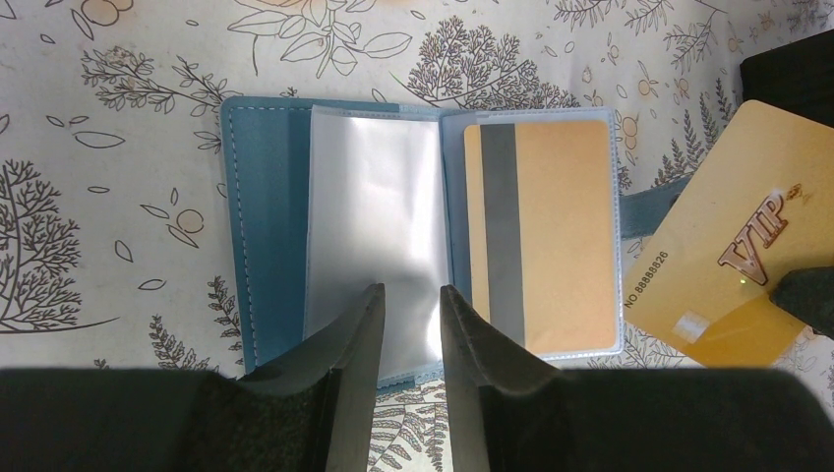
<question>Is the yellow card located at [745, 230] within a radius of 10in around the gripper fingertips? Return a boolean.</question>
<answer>True</answer>
